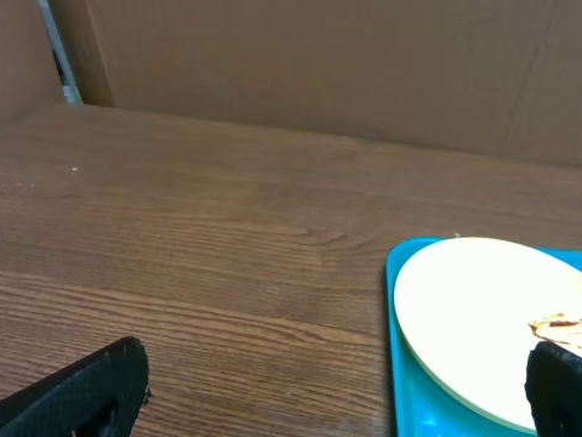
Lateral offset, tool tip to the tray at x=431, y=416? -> 0.061 meters right.
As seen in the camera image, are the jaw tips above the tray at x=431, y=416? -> Yes.
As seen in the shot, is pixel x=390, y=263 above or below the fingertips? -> Above.
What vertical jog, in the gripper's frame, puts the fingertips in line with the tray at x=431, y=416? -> 0.152 meters down.
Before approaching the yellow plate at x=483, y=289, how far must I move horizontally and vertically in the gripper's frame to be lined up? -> 0.127 meters right, 0.133 meters down.
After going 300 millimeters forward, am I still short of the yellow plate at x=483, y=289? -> No.
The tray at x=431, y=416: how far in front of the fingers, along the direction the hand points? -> Roughly 0.099 meters.
